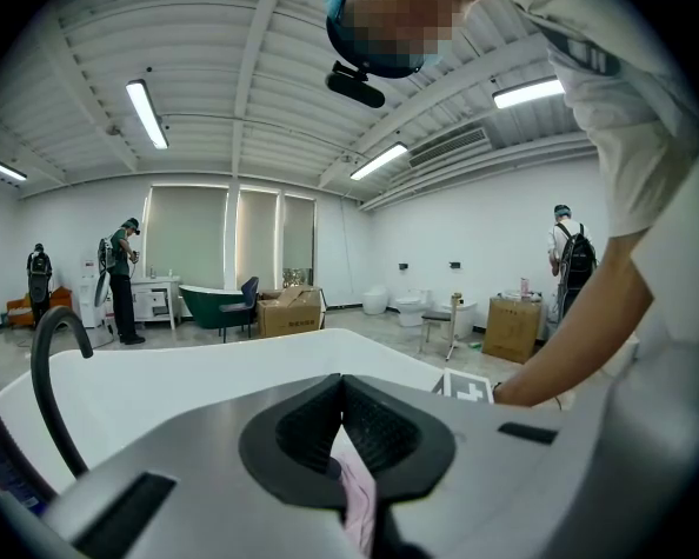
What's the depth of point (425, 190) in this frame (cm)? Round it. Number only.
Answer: 323
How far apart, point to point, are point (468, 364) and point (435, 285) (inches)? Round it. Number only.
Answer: 73
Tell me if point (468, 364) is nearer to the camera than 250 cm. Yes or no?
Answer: Yes.
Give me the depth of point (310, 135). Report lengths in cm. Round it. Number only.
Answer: 203
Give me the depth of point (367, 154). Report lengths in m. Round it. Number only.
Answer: 2.72
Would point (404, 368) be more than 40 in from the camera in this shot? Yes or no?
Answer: No.
